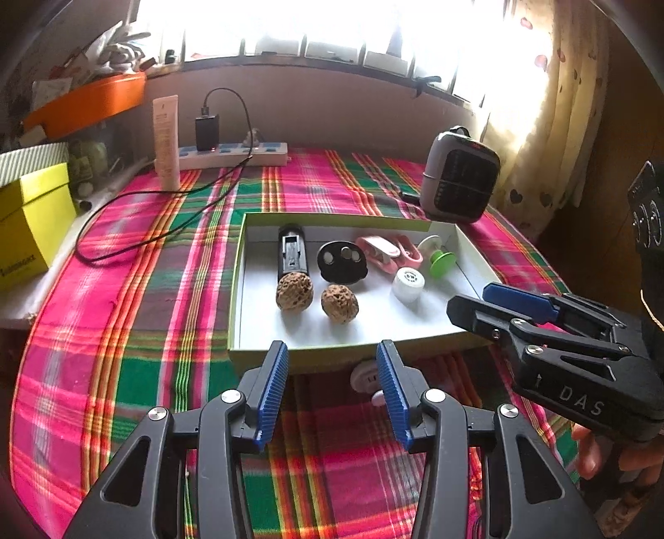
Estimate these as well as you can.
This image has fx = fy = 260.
Is the width of the walnut at (340, 306) above 1 centimeter? Yes or no?
yes
Tell me the distance from the camera to the walnut at (340, 306). A rough figure will do.
18 centimeters
